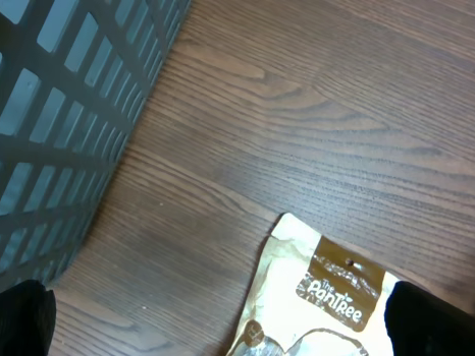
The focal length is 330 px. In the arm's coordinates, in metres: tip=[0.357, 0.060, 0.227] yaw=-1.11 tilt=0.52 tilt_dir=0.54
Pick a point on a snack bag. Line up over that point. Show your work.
Snack bag: pixel (312, 316)
Spot straight below the gripper: (218, 231)
Offset right in the image ≈ 0.087 m
Offset up in the image ≈ -0.075 m
Image right, in the arm's axes = (cos(yaw), sin(yaw)) = (cos(-1.11), sin(-1.11)) = (0.445, -0.896)
Image up, in the arm's axes = (-sin(yaw), cos(yaw)) = (0.896, 0.445)
Move = offset right × image right + offset up × image up = 0.087 × (0.445, -0.896) + (-0.075) × (0.896, 0.445) = (-0.028, -0.111) m
New position = tip + move = (0.357, 0.060) + (-0.028, -0.111) = (0.329, -0.051) m
Length of the move = √((-0.028)² + (-0.111)²) = 0.114 m
Lined up before the move (within 0.02 m)? 0.114 ≥ 0.02, so no
